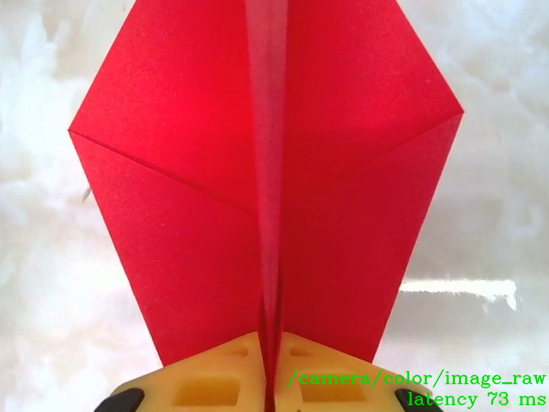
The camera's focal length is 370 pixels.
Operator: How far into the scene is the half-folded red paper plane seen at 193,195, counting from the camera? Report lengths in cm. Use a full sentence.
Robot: Seen from the camera, the half-folded red paper plane seen at 193,195 lies at a depth of 9.6 cm.
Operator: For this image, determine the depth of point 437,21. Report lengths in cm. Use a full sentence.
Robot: Relative to the camera, point 437,21 sits at a depth of 14.8 cm.
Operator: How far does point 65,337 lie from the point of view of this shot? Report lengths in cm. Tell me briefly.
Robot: The depth of point 65,337 is 14.2 cm.
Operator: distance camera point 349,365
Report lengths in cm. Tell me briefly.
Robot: The z-distance from the camera to point 349,365 is 7.1 cm.
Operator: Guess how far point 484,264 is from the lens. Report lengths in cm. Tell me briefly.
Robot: Point 484,264 lies at roughly 13.6 cm from the camera.
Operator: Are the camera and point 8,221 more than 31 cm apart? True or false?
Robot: False
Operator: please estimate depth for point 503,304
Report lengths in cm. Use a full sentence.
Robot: Relative to the camera, point 503,304 sits at a depth of 13.4 cm.
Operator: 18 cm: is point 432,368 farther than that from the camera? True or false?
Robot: False
